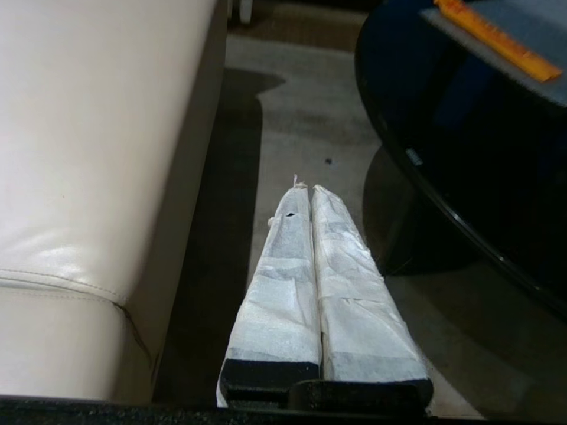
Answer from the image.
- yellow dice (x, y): not in frame
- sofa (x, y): <42, 147>
